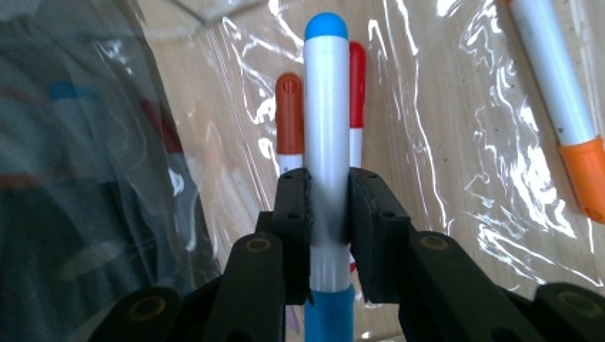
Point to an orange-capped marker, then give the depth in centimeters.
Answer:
(564, 107), 15.5 centimeters

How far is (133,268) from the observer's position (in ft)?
0.752

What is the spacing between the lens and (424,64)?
174mm

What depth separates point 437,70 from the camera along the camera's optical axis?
174mm

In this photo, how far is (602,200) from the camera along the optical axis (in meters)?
0.158

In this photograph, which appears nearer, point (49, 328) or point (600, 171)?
point (600, 171)

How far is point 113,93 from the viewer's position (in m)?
0.226

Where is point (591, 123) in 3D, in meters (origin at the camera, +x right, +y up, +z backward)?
(0.145, 0.024, -0.155)

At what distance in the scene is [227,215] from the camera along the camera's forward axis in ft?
0.689

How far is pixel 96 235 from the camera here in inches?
8.60

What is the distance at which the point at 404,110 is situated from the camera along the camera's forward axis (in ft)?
0.591

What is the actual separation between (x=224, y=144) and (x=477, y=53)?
0.516 feet

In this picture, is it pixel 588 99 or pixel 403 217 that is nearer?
pixel 403 217

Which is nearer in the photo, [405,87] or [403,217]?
[403,217]

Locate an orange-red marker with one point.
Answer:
[288,113]

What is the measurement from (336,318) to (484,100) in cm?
14.3

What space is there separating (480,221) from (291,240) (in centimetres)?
15.2

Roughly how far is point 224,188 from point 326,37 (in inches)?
5.08

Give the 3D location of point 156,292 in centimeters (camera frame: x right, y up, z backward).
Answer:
(-2.9, -2.4, -6.1)

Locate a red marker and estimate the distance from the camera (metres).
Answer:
(357, 79), 0.169 metres
